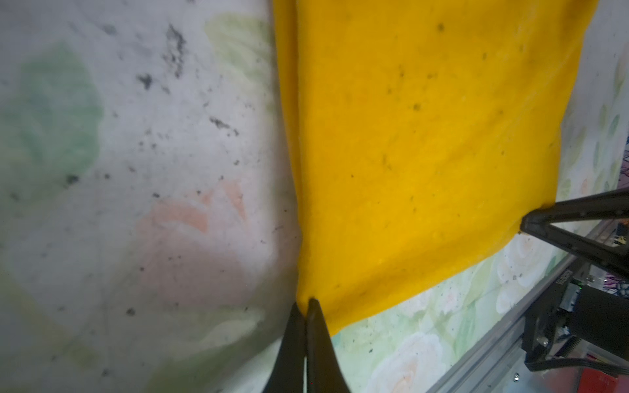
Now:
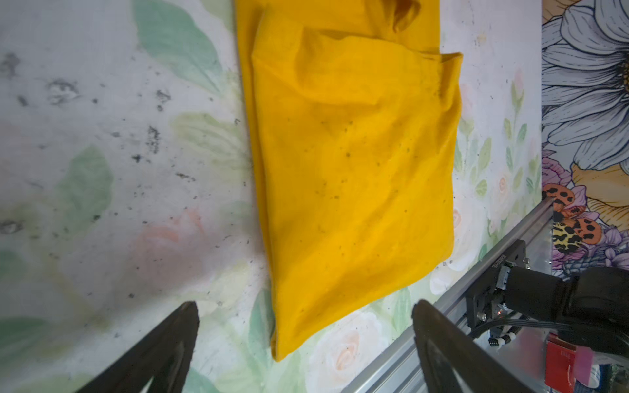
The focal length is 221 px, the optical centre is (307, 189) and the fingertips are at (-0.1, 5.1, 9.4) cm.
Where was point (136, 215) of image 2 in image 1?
[141, 179]
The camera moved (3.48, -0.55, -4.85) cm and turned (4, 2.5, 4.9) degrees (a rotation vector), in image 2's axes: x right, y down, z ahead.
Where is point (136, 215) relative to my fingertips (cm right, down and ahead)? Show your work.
In image 1: (141, 179)
Lens distortion: small
Corrected for the turn = (141, 179) rotated by (-4, -2.5, -4.9) degrees = (126, 209)
Parallax in x = 126 - 136 = -10 px
Pixels from centre = 126 - 307 = -181 px
Depth = (focal length * move right - pixels from centre * move ahead) / parallax = (221 * 3.48 - (-181) * (-4.85)) / (-10) = (769.08 - 877.85) / (-10) = -108.77 / (-10) = 10.9 cm
Right of the camera = (x - centre x) * depth / focal length = (136 - 307) * 10.9 / 221 = -8.4 cm
Down from the camera = (y - centre y) * depth / focal length = (215 - 189) * 10.9 / 221 = 1.3 cm
From the fingertips = (right, down, depth) - fingertips = (-8.4, 1.3, 10.9) - (-0.1, 5.1, 9.4) = (-8.3, -3.8, 1.5) cm
Would closing now pinch that exact spot? no
